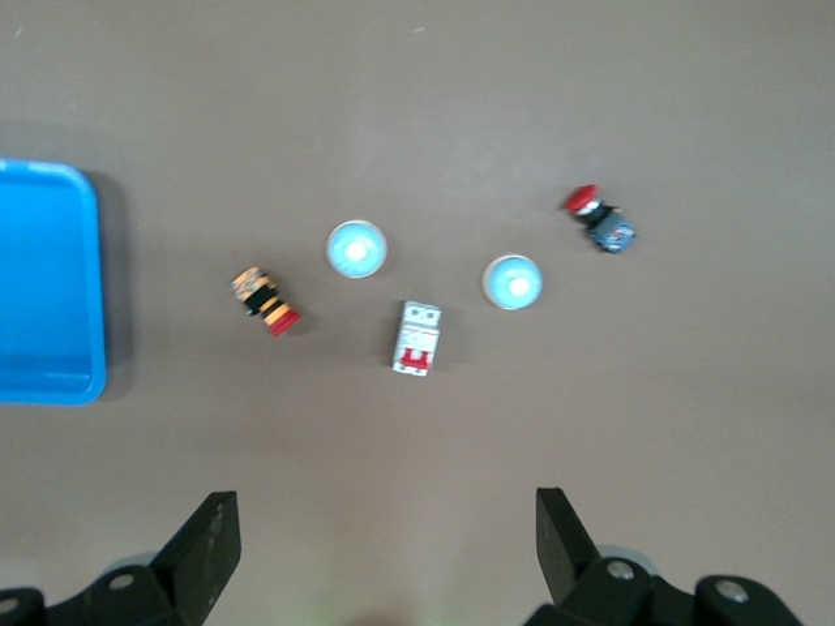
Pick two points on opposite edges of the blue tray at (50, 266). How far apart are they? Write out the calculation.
Real size ≈ 26.2 cm
Edge pixels: (52, 163), (52, 403)
Size in the image = 403 - 163 = 240 px
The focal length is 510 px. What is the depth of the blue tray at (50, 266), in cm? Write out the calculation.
Distance from the camera = focal length × real size / size in the image = 510 × 26.2 / 240 = 55.7 cm
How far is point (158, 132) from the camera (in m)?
0.537
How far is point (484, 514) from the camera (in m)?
0.656
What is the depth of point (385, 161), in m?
0.556
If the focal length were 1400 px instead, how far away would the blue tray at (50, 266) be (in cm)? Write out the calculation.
Distance from the camera = focal length × real size / size in the image = 1400 × 26.2 / 240 = 152.8 cm
